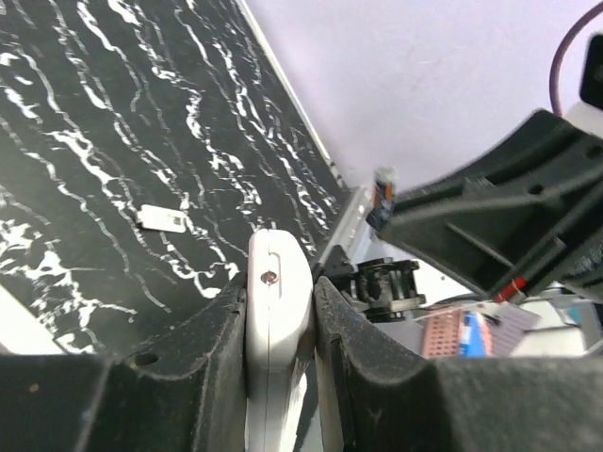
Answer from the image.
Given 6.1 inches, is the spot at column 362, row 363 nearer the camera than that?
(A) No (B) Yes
(B) Yes
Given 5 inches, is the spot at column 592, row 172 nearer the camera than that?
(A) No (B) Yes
(A) No
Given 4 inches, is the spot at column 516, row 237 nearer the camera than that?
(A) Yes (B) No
(B) No
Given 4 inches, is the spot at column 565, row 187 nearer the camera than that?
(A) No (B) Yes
(A) No
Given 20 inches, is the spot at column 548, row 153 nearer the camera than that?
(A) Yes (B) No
(A) Yes
